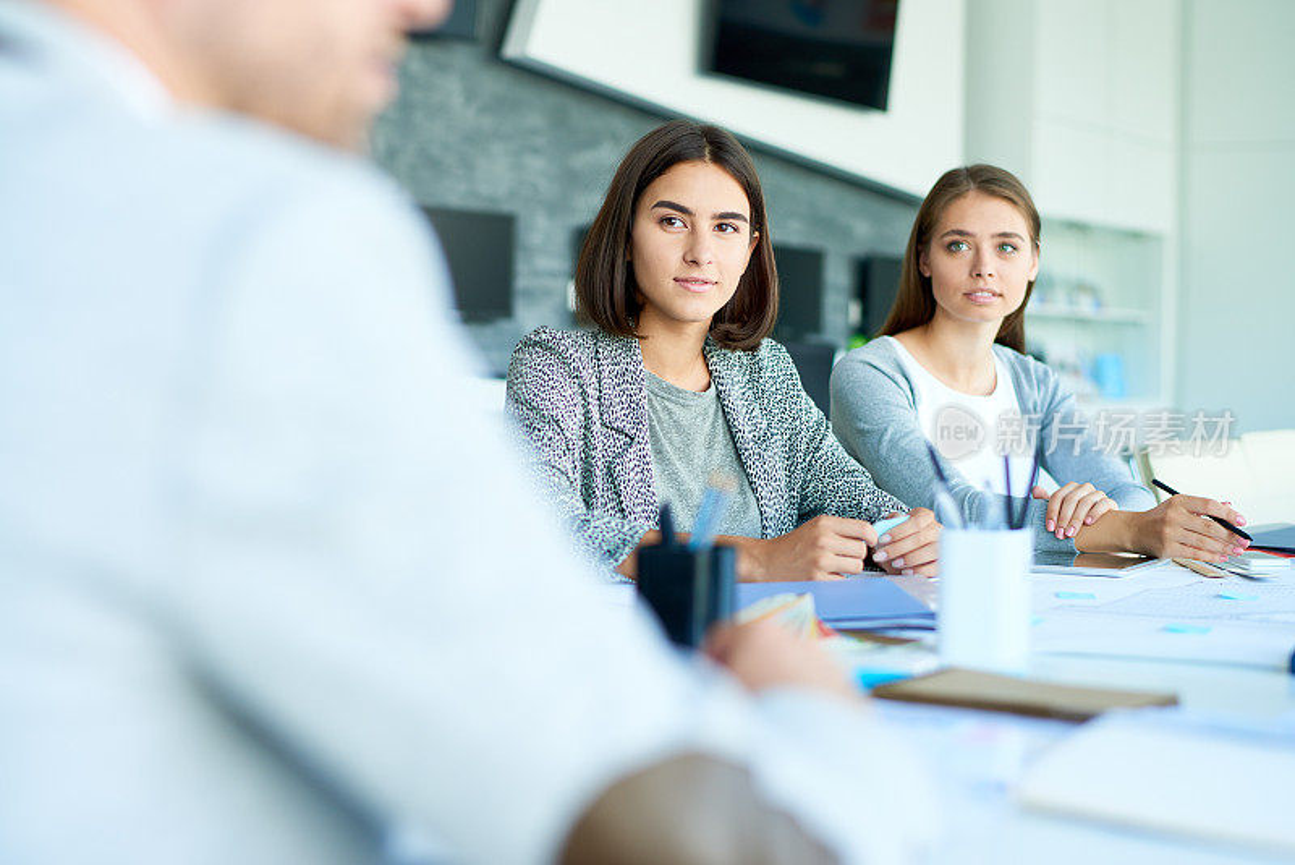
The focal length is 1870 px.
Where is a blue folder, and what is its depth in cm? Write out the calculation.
Location: (850, 601)
Opposite edges: (737, 588), (934, 614)
Apparent size = sqrt((934 - 737)**2 + (614 - 588)**2) = 199 px
Actual size ~ 20.8 cm
Distance from the camera = focal length * actual size / apparent size = 1870 * 20.8 / 199 = 195.5 cm
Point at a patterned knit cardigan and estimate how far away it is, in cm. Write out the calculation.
Location: (619, 451)
Opposite edges: (509, 409), (907, 509)
Apparent size = sqrt((907 - 509)**2 + (509 - 409)**2) = 410 px
Actual size ~ 54.7 cm
Distance from the camera = focal length * actual size / apparent size = 1870 * 54.7 / 410 = 249.5 cm
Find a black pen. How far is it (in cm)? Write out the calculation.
Location: (1210, 515)
Opposite edges: (1151, 478), (1252, 540)
Apparent size = sqrt((1252 - 1151)**2 + (540 - 478)**2) = 119 px
Actual size ~ 15.1 cm
Distance from the camera = focal length * actual size / apparent size = 1870 * 15.1 / 119 = 237.3 cm
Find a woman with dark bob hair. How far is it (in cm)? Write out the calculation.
Location: (693, 383)
Opposite edges: (612, 178), (781, 577)
Apparent size = sqrt((781 - 612)**2 + (577 - 178)**2) = 433 px
Actual size ~ 59.8 cm
Distance from the camera = focal length * actual size / apparent size = 1870 * 59.8 / 433 = 258.3 cm
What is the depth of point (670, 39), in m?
5.053
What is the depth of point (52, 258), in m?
1.228
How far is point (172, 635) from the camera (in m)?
1.220
